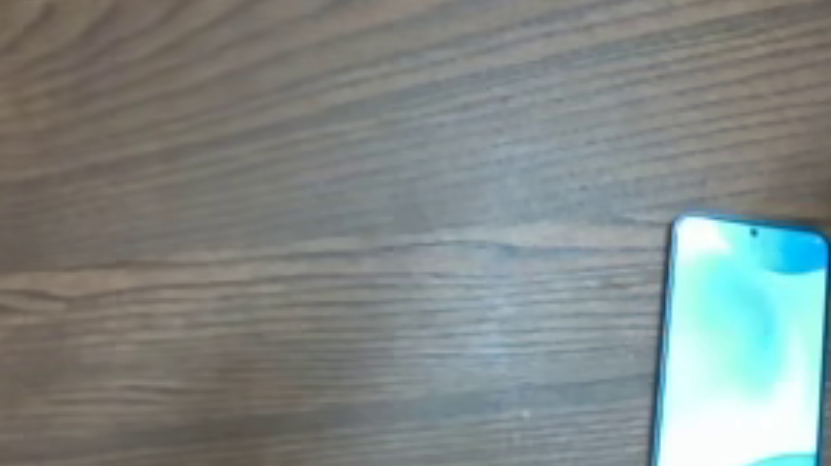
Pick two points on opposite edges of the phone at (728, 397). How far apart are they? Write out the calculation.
Real span ≈ 7.4 cm
Edges: (659, 392), (821, 406)
Apparent span = √((821 − 659)² + (406 − 392)²) = 163 px
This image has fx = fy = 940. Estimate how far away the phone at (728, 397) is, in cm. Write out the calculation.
Distance from the camera = focal length × real span ÷ apparent span = 940 × 7.4 ÷ 163 = 42.7 cm
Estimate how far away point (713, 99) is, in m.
0.451
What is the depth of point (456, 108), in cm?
43.6
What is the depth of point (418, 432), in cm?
41.0
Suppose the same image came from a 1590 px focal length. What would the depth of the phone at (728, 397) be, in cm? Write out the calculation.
Distance from the camera = focal length × real span ÷ apparent span = 1590 × 7.4 ÷ 163 = 72.2 cm
